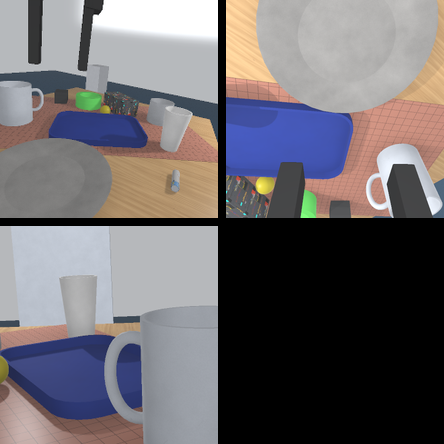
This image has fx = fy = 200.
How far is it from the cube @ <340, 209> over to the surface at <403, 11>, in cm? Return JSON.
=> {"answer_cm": 46.6}
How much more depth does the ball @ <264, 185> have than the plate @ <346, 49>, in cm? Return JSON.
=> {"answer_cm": 14.3}
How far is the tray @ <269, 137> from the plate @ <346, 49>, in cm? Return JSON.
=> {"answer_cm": 21.8}
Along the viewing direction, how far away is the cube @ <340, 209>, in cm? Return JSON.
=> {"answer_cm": 51.6}
